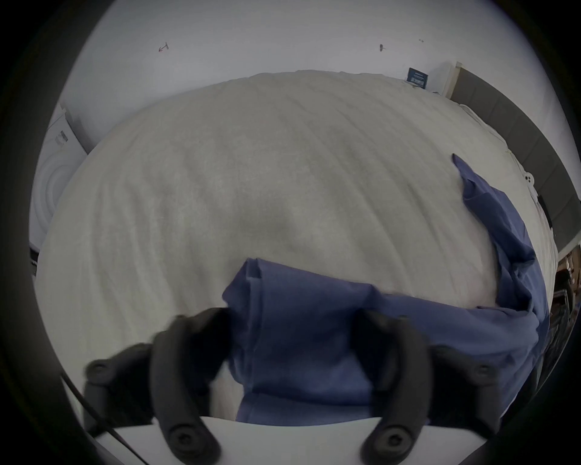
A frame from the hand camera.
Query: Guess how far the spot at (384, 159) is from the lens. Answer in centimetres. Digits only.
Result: 20.6
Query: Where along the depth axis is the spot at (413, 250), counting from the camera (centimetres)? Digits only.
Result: 14.9
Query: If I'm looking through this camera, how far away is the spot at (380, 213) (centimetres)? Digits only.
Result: 16.7
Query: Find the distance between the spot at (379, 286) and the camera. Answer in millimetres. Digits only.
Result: 135
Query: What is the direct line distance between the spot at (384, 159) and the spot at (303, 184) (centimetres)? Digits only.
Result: 13.1
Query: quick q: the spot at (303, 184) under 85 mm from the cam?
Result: No.
